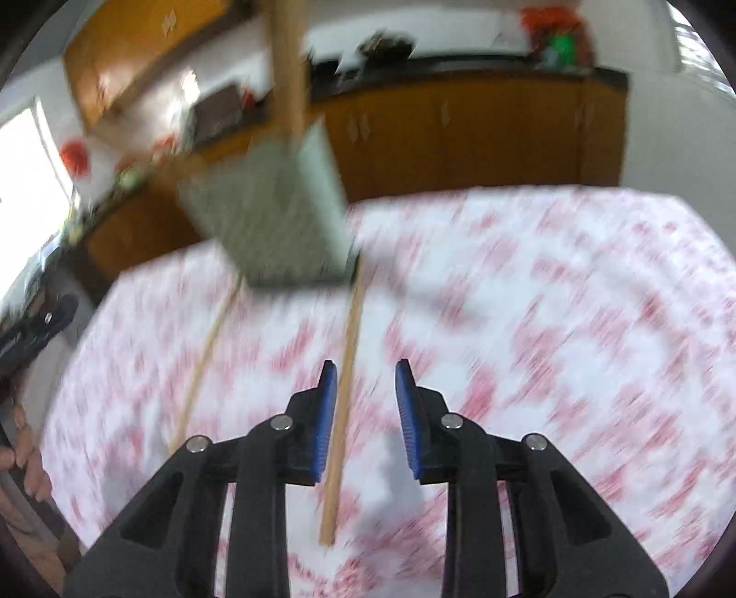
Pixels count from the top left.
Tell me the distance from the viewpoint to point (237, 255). 25.5 cm
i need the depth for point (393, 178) 132.7 cm
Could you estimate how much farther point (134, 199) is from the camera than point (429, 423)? 124.4 cm
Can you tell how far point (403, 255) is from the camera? 28.4 cm
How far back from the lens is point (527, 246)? 25.3 cm
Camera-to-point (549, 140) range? 104.5 cm
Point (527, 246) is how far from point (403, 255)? 13.1 cm
